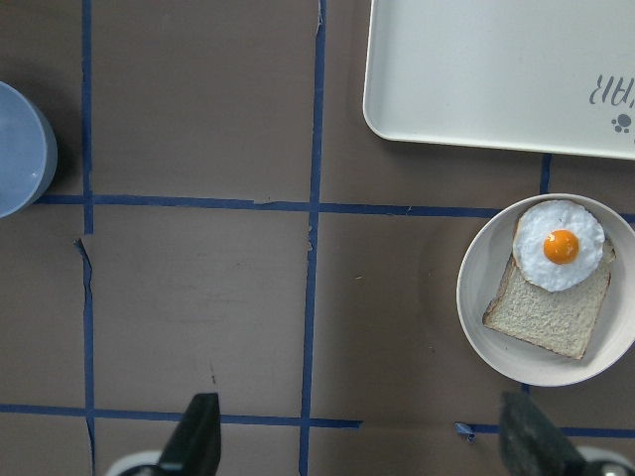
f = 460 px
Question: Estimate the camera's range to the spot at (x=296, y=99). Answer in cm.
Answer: roughly 47.7 cm

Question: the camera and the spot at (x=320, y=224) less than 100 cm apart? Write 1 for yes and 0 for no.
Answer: 1

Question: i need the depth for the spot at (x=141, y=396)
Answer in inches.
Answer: roughly 20.0 in

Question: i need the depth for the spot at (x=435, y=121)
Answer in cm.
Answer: roughly 47.6 cm

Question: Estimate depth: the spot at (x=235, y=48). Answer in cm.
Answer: roughly 47.2 cm

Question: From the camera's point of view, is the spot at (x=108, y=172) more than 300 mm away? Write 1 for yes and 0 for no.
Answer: 1

